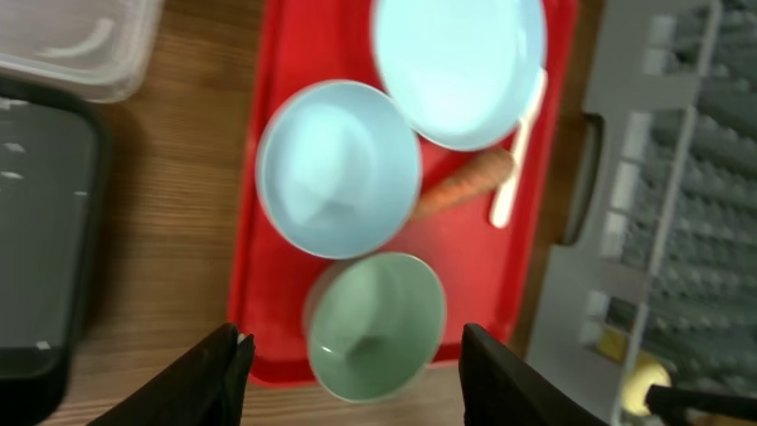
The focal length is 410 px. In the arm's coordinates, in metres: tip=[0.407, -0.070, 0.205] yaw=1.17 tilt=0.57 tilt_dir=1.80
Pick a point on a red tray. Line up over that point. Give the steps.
Red tray: pixel (316, 42)
Going straight down, the gripper lands at: (212, 210)
Error right in the picture: about 0.077 m
Error up in the picture: about 0.121 m
Picture right, in the arm's axes = (cos(yaw), sin(yaw)) = (cos(1.17), sin(1.17)) = (0.390, 0.921)
Picture up, in the arm's axes = (-sin(yaw), cos(yaw)) = (-0.921, 0.390)
Move = error right * picture right + error up * picture up = 0.077 * (0.390, 0.921) + 0.121 * (-0.921, 0.390) = (-0.081, 0.118) m
Goal = tip + move = (0.407, -0.070) + (-0.081, 0.118) = (0.326, 0.048) m
Distance to move = sqrt((-0.081)^2 + 0.118^2) = 0.143 m
Lined up already (within 0.02 m)? 0.143 >= 0.02, so no
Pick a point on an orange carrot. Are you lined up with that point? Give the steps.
Orange carrot: pixel (486, 172)
Going straight down, the gripper lands at: (212, 210)
Error right in the picture: about 0.226 m
Error up in the picture: about 0.024 m
Picture right, in the arm's axes = (cos(yaw), sin(yaw)) = (cos(1.17), sin(1.17)) = (0.390, 0.921)
Picture up, in the arm's axes = (-sin(yaw), cos(yaw)) = (-0.921, 0.390)
Move = error right * picture right + error up * picture up = 0.226 * (0.390, 0.921) + 0.024 * (-0.921, 0.390) = (0.066, 0.218) m
Goal = tip + move = (0.407, -0.070) + (0.066, 0.218) = (0.473, 0.148) m
Distance to move = sqrt(0.066^2 + 0.218^2) = 0.228 m
Lined up (within 0.02 m)? 0.228 >= 0.02, so no
